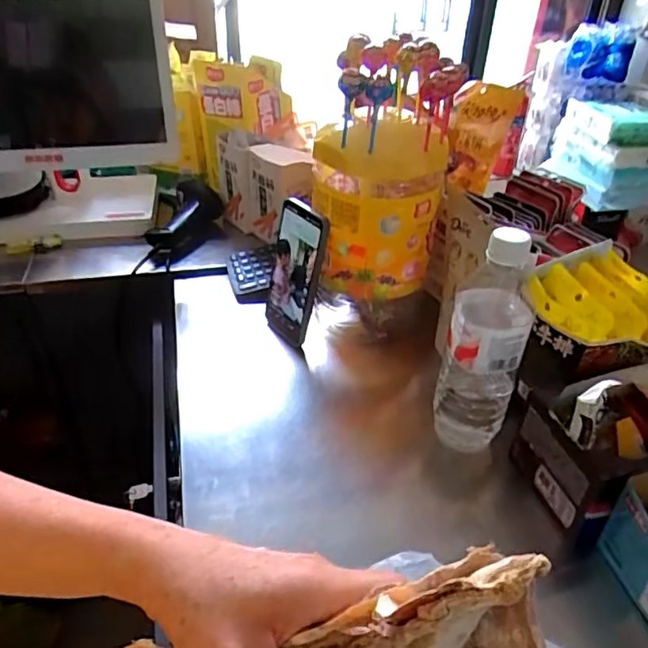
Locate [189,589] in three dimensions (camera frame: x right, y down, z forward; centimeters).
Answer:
(-6.0, 11.9, 25.0)

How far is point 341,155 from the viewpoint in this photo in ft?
1.765

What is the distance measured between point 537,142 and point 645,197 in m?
0.537

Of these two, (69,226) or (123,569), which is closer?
(123,569)

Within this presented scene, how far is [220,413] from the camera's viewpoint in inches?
40.07

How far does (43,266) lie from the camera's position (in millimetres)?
836

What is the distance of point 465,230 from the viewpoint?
59.3cm

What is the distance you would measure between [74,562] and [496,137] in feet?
2.305

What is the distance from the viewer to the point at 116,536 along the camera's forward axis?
0.871 feet

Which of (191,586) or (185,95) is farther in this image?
(185,95)

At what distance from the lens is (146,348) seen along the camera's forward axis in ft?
2.774

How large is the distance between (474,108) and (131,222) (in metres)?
0.512

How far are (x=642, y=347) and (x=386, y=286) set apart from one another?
25.4cm

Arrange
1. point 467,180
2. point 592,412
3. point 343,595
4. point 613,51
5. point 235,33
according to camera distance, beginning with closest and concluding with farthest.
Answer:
point 343,595 → point 592,412 → point 467,180 → point 235,33 → point 613,51

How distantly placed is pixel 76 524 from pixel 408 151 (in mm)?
430

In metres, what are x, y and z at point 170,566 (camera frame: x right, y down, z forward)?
(-0.071, 0.112, 0.257)

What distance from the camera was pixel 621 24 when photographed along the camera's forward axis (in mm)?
2052

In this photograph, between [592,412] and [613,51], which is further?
[613,51]

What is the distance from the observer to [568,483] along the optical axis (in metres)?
0.456

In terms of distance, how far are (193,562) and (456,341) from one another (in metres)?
0.313

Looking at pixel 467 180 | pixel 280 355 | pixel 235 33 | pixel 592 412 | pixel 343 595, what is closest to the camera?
pixel 343 595

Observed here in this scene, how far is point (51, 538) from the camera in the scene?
26.3 cm

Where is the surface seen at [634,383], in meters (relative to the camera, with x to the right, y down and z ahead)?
(0.297, 0.056, 0.531)
